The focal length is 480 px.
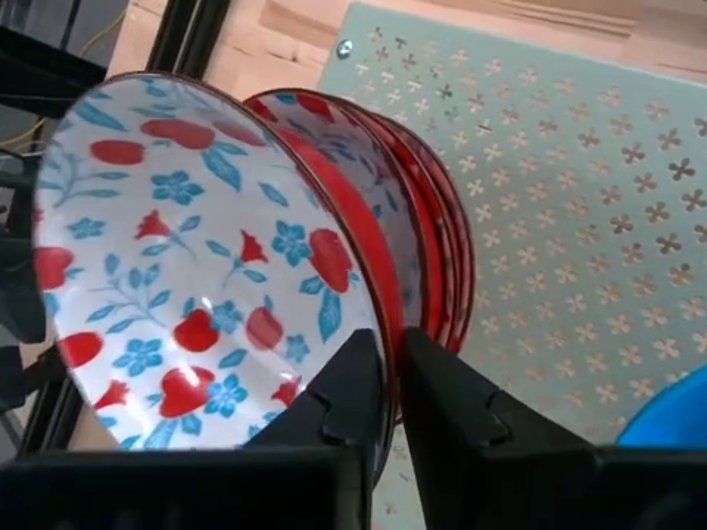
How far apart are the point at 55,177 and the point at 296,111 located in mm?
74

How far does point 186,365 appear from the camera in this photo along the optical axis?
0.16 meters

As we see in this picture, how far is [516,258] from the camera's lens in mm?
194

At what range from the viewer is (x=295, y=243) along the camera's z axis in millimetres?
144

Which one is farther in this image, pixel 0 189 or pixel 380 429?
pixel 0 189

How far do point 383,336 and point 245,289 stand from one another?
3.01 inches

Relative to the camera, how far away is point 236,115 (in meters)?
0.10

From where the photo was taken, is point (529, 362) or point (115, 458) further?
point (529, 362)

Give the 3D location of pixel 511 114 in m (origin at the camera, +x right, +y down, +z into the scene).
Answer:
(0.065, -0.062, 0.196)

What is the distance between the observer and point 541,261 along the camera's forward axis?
0.19m

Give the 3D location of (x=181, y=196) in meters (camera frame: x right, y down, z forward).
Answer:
(-0.053, -0.021, 0.147)

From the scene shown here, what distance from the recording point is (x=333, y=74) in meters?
0.25

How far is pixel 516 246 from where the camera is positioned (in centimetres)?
19.4

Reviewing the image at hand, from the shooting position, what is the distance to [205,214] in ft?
0.49

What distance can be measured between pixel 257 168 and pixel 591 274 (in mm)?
128

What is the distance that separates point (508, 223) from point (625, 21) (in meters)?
0.20

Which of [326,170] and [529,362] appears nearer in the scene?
[326,170]

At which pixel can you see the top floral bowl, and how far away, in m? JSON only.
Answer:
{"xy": [183, 287], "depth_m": 0.159}
